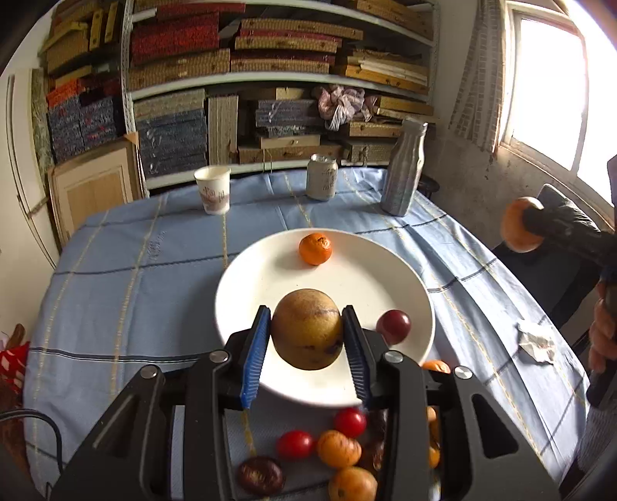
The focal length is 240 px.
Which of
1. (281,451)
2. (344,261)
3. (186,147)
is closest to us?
(281,451)

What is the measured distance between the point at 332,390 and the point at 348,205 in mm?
391

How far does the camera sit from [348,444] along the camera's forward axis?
14.2 centimetres

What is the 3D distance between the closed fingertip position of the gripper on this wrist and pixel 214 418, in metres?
0.086

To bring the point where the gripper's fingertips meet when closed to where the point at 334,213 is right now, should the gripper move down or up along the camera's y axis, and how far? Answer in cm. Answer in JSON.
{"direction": "up", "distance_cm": 11.6}

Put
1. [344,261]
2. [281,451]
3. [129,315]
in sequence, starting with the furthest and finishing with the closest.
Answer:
[344,261] → [129,315] → [281,451]

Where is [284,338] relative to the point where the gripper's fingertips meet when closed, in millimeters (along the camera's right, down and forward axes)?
(-9, 5, -24)

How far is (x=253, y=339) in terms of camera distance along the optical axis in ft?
0.290

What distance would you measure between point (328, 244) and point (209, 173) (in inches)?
11.21

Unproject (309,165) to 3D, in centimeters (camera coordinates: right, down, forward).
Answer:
(1.0, -18.5, 47.3)

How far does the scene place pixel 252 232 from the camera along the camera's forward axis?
0.410m

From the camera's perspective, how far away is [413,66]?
3.508 ft

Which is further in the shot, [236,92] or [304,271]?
[236,92]

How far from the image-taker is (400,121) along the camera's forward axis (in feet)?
4.060

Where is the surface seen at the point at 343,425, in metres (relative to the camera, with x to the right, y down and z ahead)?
(0.033, 0.147, 0.163)

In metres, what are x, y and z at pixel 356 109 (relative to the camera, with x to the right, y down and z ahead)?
(0.294, -0.826, 1.154)

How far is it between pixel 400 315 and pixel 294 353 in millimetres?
169

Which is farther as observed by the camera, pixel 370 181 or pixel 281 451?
pixel 370 181

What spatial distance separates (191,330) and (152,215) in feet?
1.054

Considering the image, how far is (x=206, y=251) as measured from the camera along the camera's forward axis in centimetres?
36.0

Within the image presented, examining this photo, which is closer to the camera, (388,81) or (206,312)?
(206,312)

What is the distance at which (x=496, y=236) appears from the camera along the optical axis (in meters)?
1.143

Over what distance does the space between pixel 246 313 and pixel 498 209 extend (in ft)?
5.125

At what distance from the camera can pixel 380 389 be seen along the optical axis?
0.065m

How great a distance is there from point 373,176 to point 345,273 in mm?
403

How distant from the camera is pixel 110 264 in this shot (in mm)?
312

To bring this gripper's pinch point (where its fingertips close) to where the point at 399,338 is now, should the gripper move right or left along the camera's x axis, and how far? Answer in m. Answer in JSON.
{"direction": "right", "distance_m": 0.102}
